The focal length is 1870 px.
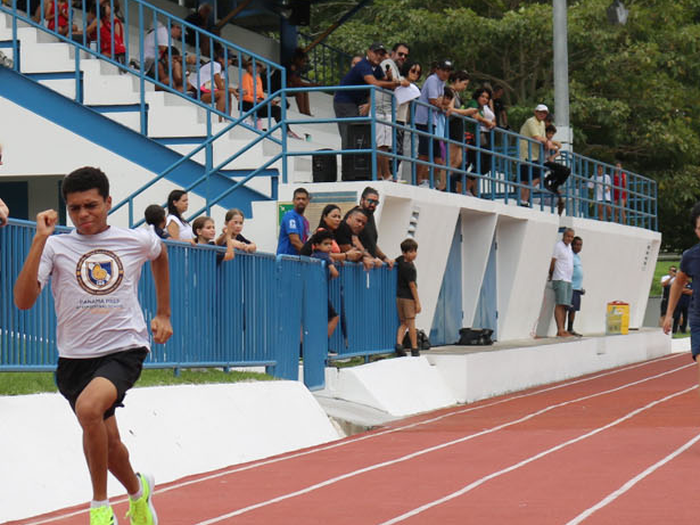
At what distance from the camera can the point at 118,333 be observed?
33.0 feet

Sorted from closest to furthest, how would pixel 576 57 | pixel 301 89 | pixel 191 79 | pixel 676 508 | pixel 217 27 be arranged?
pixel 676 508 < pixel 301 89 < pixel 191 79 < pixel 217 27 < pixel 576 57

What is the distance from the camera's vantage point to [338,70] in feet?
151

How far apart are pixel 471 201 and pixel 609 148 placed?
1005 inches

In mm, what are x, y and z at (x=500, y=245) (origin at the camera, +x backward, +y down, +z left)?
(-34185, -299, -2698)

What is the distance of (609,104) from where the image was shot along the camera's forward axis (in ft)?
174

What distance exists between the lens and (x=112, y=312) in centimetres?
1003

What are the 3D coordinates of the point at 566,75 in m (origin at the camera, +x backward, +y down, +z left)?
(-38.80, -3.77, -4.37)

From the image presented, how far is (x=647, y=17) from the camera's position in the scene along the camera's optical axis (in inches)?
2227

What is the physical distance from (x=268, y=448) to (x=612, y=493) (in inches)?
206

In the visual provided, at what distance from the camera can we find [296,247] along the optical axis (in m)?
23.0

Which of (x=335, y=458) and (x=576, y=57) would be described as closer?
(x=335, y=458)

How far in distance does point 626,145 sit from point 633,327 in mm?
10552

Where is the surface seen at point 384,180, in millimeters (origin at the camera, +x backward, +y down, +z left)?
(-26458, -1143, -471)

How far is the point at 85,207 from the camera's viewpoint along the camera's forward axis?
32.2 feet

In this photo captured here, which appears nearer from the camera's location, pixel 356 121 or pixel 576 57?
pixel 356 121

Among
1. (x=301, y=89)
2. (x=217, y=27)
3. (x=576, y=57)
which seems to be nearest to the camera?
(x=301, y=89)

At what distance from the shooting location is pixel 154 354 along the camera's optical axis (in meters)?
18.0

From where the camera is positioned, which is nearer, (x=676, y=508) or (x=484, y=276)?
(x=676, y=508)

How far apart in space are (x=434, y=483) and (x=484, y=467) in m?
1.40

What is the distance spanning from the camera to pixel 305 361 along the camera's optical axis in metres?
22.1

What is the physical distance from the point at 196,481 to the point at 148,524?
569 cm

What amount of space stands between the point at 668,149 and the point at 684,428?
36.0 metres
